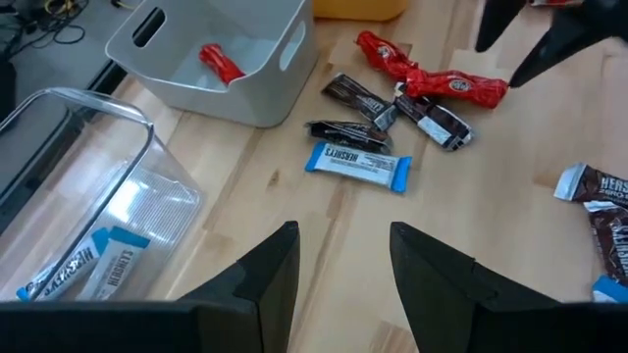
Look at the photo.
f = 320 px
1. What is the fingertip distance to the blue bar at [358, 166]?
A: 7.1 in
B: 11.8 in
A
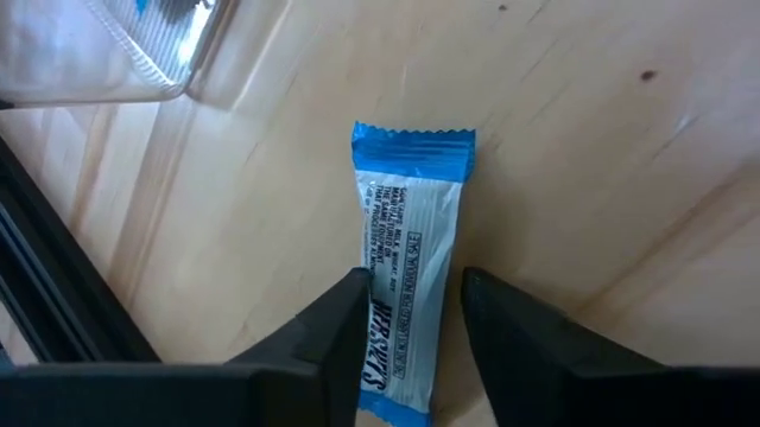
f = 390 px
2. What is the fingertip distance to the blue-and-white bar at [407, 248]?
0.7 in
